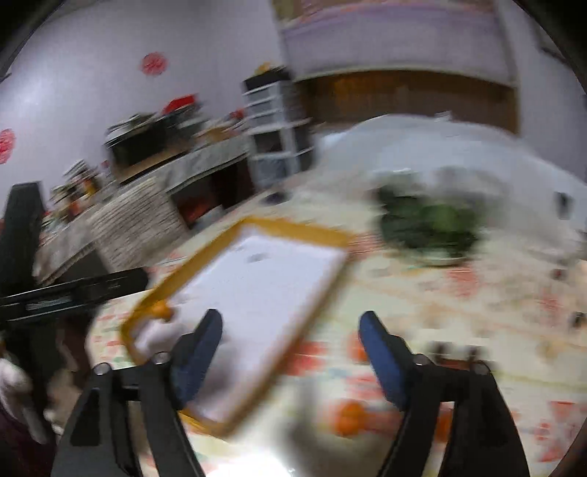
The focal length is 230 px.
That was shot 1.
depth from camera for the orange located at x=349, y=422 0.139 meters.
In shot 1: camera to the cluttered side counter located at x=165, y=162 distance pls 1.158 meters.
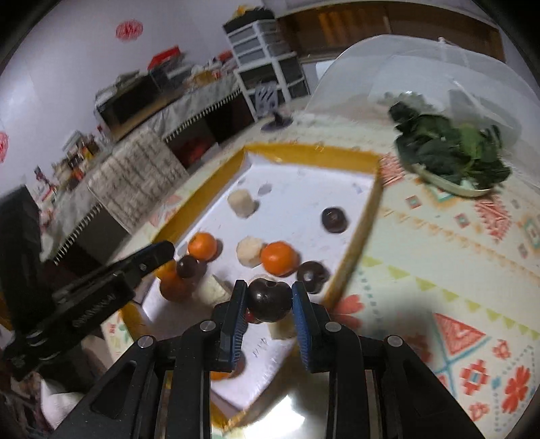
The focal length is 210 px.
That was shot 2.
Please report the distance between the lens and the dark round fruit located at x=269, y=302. 0.112 meters.
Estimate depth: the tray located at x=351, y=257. 0.168 meters.
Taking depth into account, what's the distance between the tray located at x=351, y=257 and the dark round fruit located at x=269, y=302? 0.093 meters.
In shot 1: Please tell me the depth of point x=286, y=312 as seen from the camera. 0.276 meters.
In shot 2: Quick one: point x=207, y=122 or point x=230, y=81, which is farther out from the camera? Point x=207, y=122.
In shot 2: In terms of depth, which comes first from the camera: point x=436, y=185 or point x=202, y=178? Point x=436, y=185.
